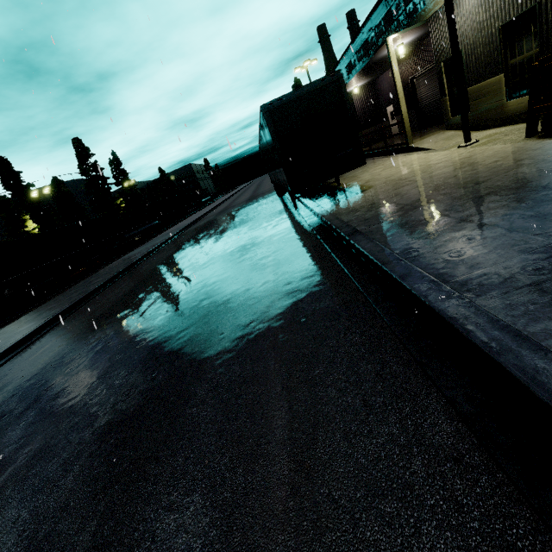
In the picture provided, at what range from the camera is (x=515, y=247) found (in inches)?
127

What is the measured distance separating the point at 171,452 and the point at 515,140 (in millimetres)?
11946

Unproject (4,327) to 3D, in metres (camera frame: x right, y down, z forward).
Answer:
(-15.29, 2.89, 15.55)

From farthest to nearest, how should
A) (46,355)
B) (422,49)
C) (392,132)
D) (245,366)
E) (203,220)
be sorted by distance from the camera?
1. (203,220)
2. (392,132)
3. (422,49)
4. (46,355)
5. (245,366)

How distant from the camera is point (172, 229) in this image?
3466 centimetres

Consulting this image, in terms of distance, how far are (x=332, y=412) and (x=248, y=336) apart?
6.73 ft

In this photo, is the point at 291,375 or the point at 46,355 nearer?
the point at 291,375

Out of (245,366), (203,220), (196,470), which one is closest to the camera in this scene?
(196,470)

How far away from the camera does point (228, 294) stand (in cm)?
641

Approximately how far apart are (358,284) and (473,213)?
2252 millimetres

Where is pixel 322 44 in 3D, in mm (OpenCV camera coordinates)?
(11703, -58734, 70000)

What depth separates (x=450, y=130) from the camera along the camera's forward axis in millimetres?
14180

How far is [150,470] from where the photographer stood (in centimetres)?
275

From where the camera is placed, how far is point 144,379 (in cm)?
443

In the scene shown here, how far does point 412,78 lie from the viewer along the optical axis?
758 inches

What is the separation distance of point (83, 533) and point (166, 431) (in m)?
0.98

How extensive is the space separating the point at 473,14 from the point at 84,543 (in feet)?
57.4

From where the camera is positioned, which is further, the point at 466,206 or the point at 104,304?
the point at 104,304

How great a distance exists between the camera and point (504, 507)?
1549 mm

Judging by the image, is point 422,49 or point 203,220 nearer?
point 422,49

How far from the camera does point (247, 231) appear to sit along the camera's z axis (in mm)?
13164

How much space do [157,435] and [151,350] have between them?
2.42 m

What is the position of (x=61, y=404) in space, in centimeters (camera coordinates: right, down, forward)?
(-371, 222, 477)
